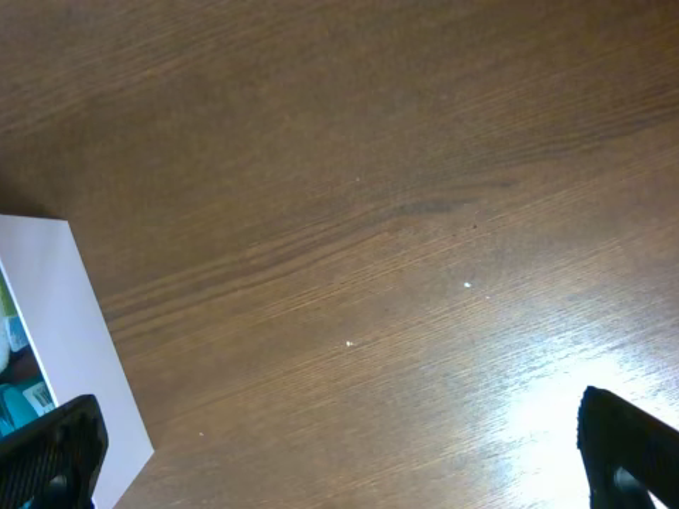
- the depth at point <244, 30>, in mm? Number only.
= 344
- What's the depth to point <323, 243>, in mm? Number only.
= 352
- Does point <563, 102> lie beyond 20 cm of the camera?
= yes
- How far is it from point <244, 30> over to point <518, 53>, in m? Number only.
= 0.212
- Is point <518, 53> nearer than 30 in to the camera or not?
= yes
